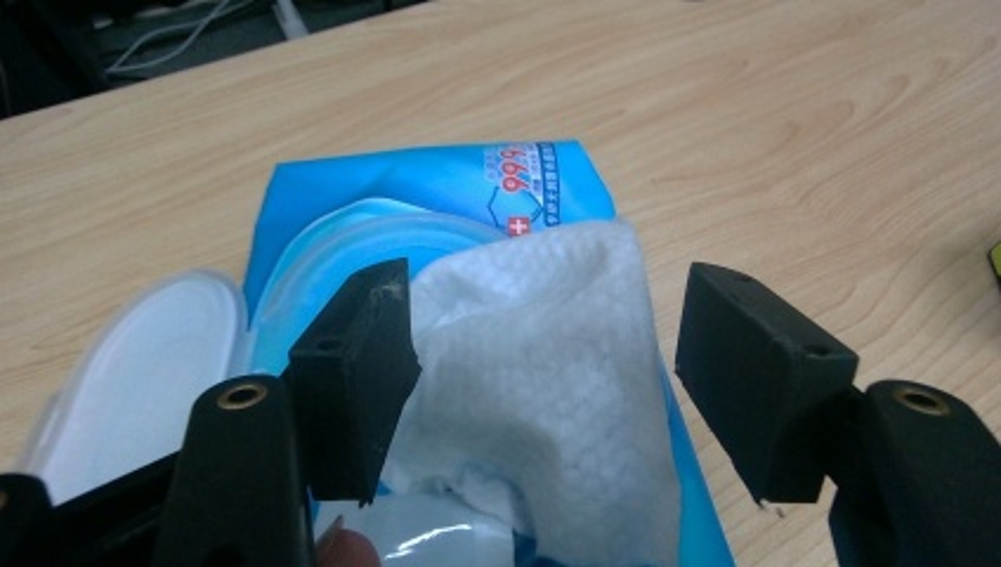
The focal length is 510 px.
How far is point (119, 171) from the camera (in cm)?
28.4
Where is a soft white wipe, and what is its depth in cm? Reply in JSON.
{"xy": [532, 428], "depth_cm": 8.3}
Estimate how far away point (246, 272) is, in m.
0.16
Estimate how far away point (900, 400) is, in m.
0.06
